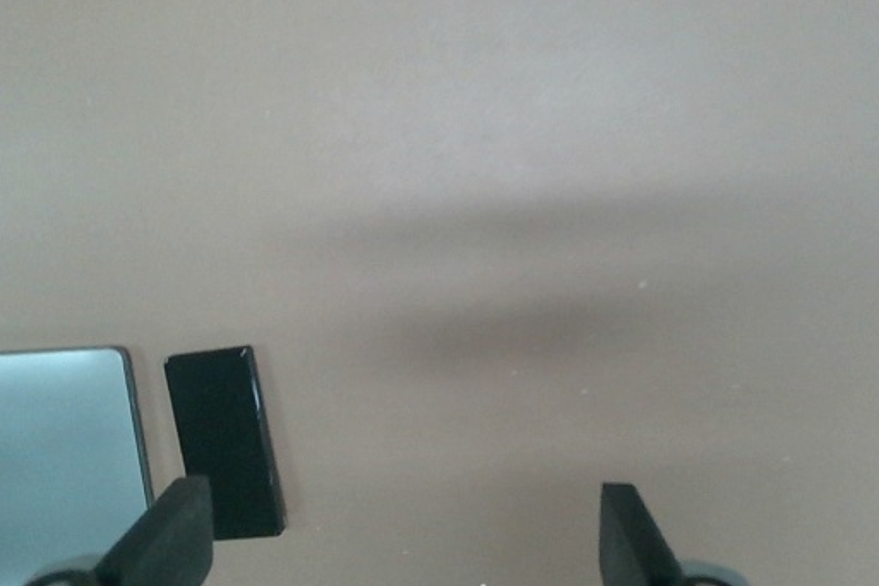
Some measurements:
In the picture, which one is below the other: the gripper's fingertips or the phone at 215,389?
the gripper's fingertips
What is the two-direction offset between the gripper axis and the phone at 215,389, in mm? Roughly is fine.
left: 176 mm; down: 87 mm
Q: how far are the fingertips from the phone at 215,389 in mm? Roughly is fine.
402 mm
